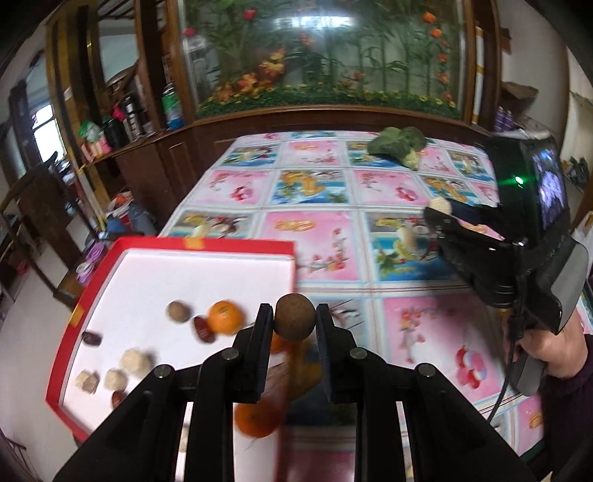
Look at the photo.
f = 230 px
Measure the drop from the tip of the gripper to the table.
7.9 cm
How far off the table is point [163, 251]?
1.7 cm
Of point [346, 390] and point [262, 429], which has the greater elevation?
Point [346, 390]
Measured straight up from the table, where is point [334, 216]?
0.0 cm
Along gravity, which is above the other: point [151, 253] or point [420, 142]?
Point [420, 142]
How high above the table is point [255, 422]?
3.3 cm
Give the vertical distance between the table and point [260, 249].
1.9 cm
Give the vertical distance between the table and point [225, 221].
0.0 cm
